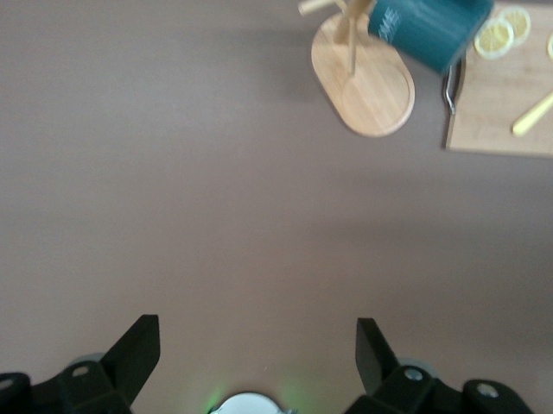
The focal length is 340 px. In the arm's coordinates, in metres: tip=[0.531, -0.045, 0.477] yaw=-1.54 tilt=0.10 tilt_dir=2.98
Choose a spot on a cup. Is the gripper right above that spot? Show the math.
Cup: pixel (428, 30)
Going straight down, the gripper lands at: (278, 196)
Error right in the picture: about 0.157 m
Error up in the picture: about 0.202 m
Picture right, in the arm's axes = (cos(yaw), sin(yaw)) = (cos(-1.54), sin(-1.54)) = (0.031, -1.000)
Picture up, in the arm's axes = (-sin(yaw), cos(yaw)) = (1.000, 0.031)
Move = error right * picture right + error up * picture up = 0.157 * (0.031, -1.000) + 0.202 * (1.000, 0.031) = (0.207, -0.151) m
Target = tip + move = (0.531, -0.045) + (0.207, -0.151) = (0.738, -0.196) m
Distance to move = sqrt(0.207^2 + (-0.151)^2) = 0.256 m
Lined up (within 0.02 m)? 0.256 >= 0.02, so no
